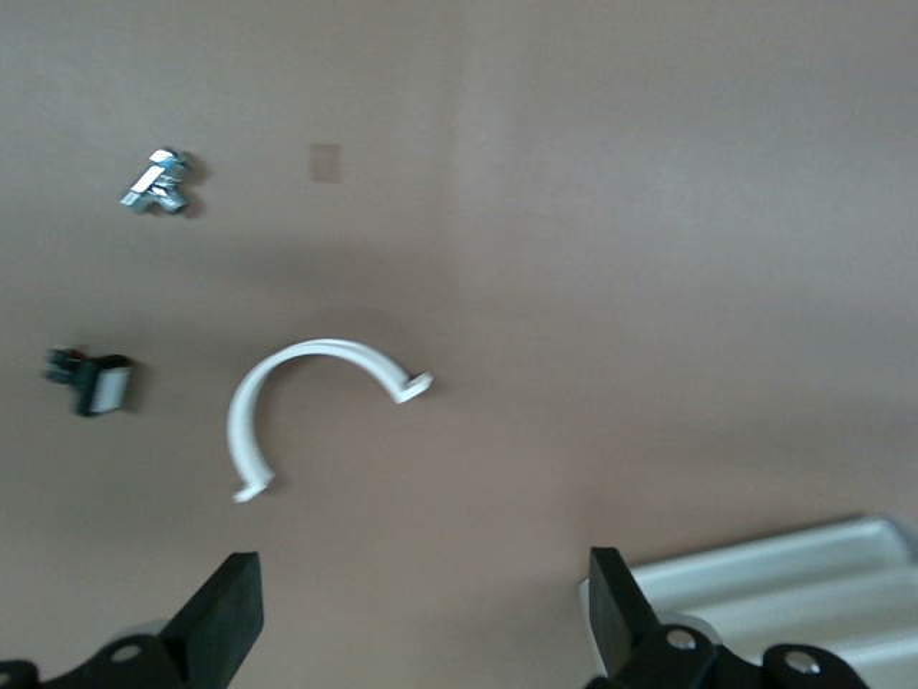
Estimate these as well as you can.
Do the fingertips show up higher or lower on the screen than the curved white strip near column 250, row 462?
In the photo, the fingertips appear lower than the curved white strip near column 250, row 462.
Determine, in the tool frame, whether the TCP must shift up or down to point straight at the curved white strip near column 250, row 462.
Move down.
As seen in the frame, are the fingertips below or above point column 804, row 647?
The fingertips appear above point column 804, row 647 in the frame.
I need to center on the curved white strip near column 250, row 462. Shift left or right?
The curved white strip near column 250, row 462? left.
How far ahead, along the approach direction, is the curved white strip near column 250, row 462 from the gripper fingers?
0.312 m forward.
